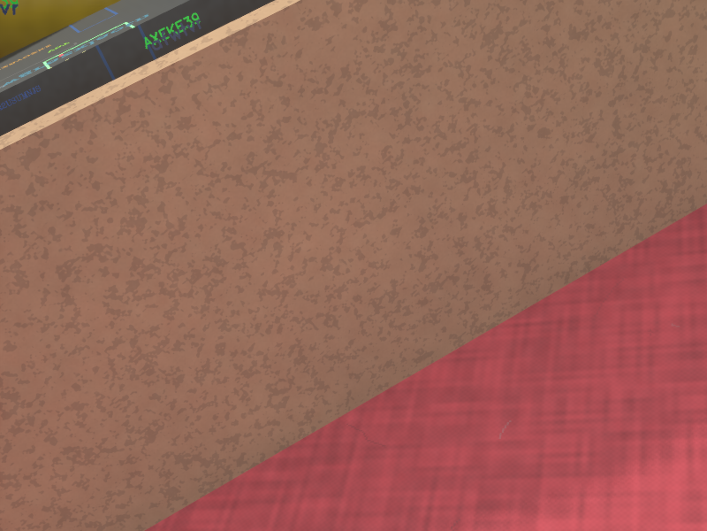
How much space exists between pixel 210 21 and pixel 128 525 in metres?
0.14

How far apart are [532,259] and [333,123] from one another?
0.273 ft

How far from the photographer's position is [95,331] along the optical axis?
273 millimetres

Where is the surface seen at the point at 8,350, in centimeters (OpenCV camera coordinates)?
(-8.3, 2.0, 26.6)

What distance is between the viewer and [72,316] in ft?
0.88

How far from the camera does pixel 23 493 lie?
11.28 inches

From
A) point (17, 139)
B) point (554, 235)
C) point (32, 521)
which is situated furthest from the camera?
point (554, 235)

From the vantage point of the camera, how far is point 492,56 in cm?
28.6

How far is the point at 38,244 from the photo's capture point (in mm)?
256

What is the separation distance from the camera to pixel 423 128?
0.943 feet

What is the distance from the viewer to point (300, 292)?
0.967ft

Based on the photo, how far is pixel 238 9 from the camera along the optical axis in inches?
11.96

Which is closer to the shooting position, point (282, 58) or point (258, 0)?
point (282, 58)

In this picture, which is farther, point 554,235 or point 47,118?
point 554,235

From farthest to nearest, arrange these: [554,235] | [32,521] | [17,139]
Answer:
[554,235] → [32,521] → [17,139]

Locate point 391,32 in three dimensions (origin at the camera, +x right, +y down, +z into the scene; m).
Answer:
(0.009, -0.057, 0.270)

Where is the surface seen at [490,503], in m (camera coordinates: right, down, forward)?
(0.035, 0.060, 0.281)

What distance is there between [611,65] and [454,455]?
0.12 meters

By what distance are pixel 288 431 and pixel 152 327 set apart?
57mm

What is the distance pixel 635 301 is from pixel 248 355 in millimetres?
114

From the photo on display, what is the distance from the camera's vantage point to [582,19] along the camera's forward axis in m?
0.29

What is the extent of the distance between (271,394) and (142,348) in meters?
0.04

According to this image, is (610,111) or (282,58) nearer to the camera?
(282,58)
